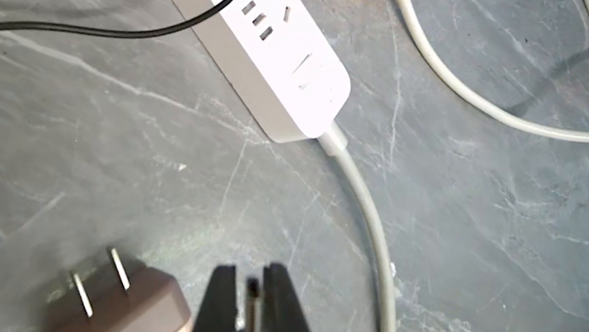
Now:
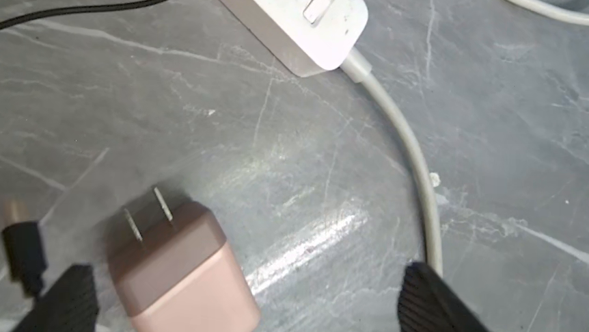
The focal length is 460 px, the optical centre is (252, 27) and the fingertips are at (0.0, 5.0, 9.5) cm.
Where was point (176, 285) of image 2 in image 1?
out of view
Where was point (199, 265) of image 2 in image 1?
out of view
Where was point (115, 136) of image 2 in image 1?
[73, 180]
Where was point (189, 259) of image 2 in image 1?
out of view
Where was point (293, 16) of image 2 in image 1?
[282, 76]
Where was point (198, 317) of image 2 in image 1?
out of view
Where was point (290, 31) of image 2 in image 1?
[278, 92]
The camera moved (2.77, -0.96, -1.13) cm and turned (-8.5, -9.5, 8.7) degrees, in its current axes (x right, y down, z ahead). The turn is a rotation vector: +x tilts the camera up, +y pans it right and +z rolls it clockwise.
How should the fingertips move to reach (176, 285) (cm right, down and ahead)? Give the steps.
Same point in image 1: out of view, so can't triangulate
Depth: about 16.2 cm
Right of the camera: about -2.7 cm
Down from the camera: about 8.5 cm
Offset = (right, down, depth) - fingertips = (-2.7, 8.5, 16.2) - (0.0, 5.0, 9.5) = (-2.7, 3.5, 6.7) cm
Between the fingers? no
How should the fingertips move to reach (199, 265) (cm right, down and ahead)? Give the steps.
Same point in image 1: out of view, so can't triangulate
Depth: about 16.6 cm
Right of the camera: about -1.9 cm
Down from the camera: about 8.0 cm
Offset = (right, down, depth) - fingertips = (-1.9, 8.0, 16.6) - (0.0, 5.0, 9.5) = (-1.9, 3.0, 7.1) cm
Between the fingers? no
